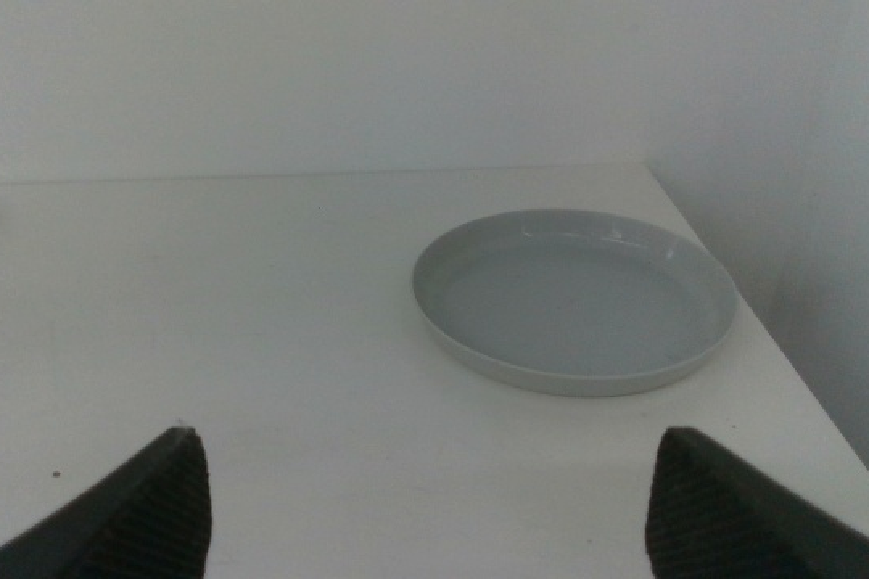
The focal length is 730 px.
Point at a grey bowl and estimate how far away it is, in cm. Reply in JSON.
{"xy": [570, 298], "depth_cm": 44.2}
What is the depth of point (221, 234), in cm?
53.4
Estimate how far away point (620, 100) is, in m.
0.594
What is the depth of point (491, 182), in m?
0.601
